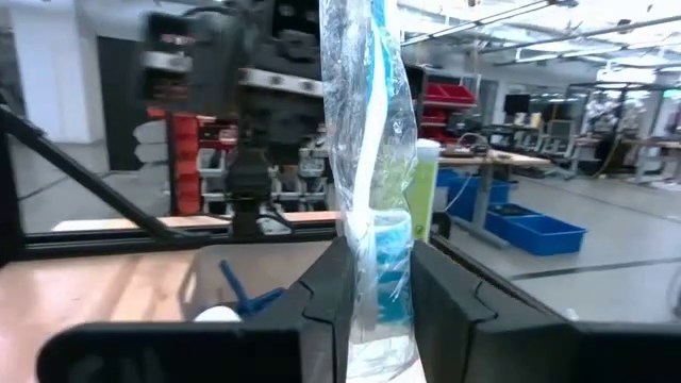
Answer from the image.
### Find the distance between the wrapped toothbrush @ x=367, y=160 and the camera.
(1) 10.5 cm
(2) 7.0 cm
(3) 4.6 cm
(1)

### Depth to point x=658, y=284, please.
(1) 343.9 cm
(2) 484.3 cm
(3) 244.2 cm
(3)

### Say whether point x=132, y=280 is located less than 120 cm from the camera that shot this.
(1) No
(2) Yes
(2)

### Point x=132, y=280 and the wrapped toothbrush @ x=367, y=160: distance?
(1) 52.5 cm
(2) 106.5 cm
(1)

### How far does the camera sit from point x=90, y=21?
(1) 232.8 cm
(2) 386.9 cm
(2)

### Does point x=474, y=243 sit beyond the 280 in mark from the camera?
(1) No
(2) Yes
(1)

